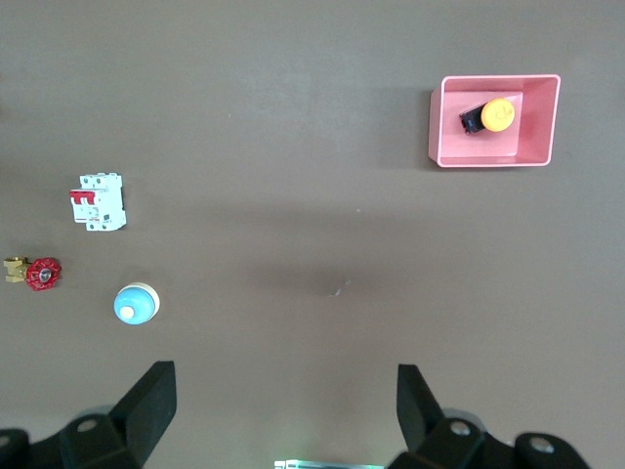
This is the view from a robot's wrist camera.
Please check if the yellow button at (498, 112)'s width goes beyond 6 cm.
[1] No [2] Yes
1
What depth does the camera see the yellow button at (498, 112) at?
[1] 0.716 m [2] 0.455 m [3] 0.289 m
2
